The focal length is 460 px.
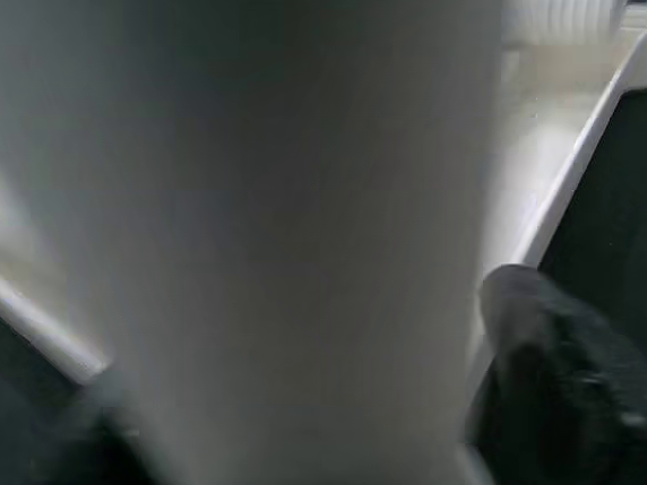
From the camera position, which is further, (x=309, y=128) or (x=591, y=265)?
(x=591, y=265)

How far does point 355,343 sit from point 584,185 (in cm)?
18.6

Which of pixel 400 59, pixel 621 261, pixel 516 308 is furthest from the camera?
pixel 621 261

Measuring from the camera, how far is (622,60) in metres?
0.255

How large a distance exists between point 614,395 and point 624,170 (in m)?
0.190

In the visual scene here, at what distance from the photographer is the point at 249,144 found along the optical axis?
0.048 m

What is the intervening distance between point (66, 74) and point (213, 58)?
0.021 m

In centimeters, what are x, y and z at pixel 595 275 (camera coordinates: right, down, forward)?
(9.9, 1.2, 16.8)

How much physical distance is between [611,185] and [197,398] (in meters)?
0.205

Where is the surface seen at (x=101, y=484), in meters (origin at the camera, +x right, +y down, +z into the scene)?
(-0.031, 0.034, 0.065)

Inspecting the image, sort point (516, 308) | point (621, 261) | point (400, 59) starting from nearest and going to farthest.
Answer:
point (400, 59) → point (516, 308) → point (621, 261)

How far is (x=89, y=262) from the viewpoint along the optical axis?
2.33 inches

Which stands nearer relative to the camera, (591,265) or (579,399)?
(579,399)

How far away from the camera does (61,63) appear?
52 mm

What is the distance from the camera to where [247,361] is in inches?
2.48

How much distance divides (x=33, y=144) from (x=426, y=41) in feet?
0.181

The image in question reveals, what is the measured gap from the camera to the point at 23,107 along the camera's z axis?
6.7 cm

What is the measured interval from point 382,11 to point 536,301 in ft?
0.183

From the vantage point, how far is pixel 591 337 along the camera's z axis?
2.76 inches

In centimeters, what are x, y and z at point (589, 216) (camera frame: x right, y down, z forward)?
(11.0, -1.1, 19.0)

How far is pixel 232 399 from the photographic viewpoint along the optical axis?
0.068 meters

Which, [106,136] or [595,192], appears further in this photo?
[595,192]

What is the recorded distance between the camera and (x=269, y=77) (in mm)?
45
